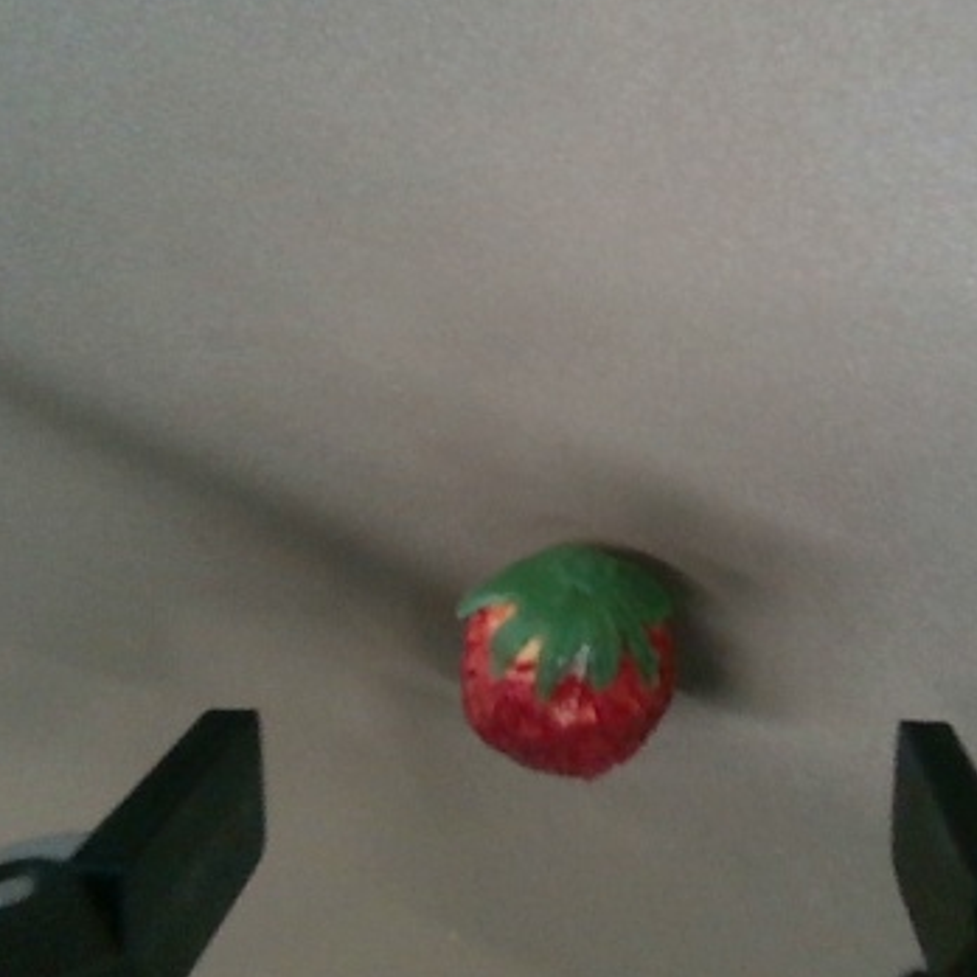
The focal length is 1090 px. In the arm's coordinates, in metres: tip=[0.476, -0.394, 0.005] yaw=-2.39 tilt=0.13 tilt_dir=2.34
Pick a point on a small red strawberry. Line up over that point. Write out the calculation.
Small red strawberry: pixel (568, 675)
Where the gripper would land: (584, 745)
Error right in the image ≈ 0.000 m
Error up in the image ≈ 0.025 m
Image right, in the arm's axes = (cos(yaw), sin(yaw)) = (cos(-2.39), sin(-2.39)) = (-0.731, -0.683)
Image up, in the arm's axes = (-sin(yaw), cos(yaw)) = (0.683, -0.731)
Move = error right · image right + error up · image up = 0.000 · (-0.731, -0.683) + 0.025 · (0.683, -0.731) = (0.017, -0.018) m
Goal = tip + move = (0.476, -0.394) + (0.017, -0.018) = (0.493, -0.412) m
Length of the move = √(0.017² + (-0.018)²) = 0.025 m
Lined up already (within 0.02 m)? 0.025 ≥ 0.02, so no
